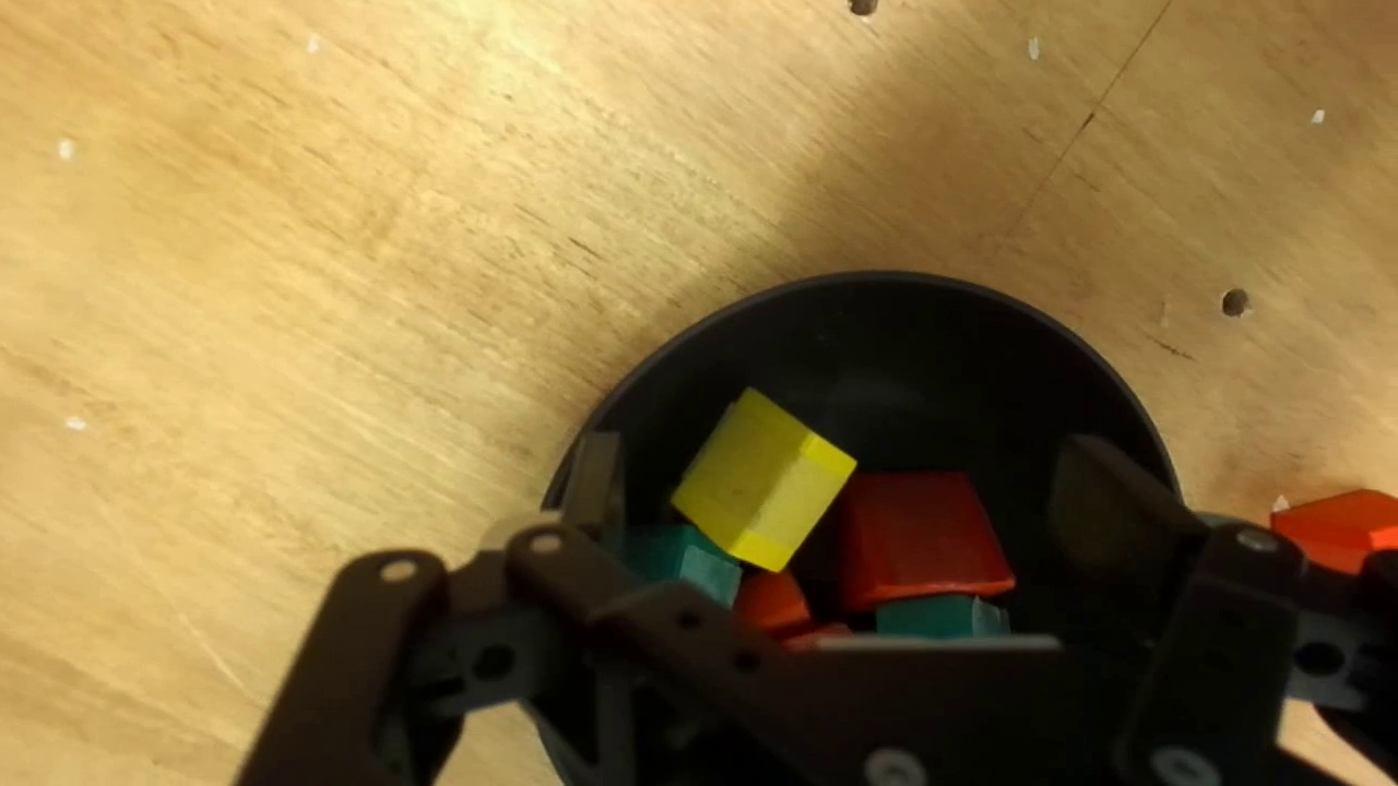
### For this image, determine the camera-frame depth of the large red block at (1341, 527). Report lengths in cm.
About 26.3 centimetres.

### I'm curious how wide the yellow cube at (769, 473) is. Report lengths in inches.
Best guess: 1.5 inches.

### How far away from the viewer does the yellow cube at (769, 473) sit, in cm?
Close to 21.8 centimetres.

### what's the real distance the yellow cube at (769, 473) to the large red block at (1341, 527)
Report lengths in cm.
Roughly 19.8 centimetres.

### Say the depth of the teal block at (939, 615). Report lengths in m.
Depth: 0.229 metres.

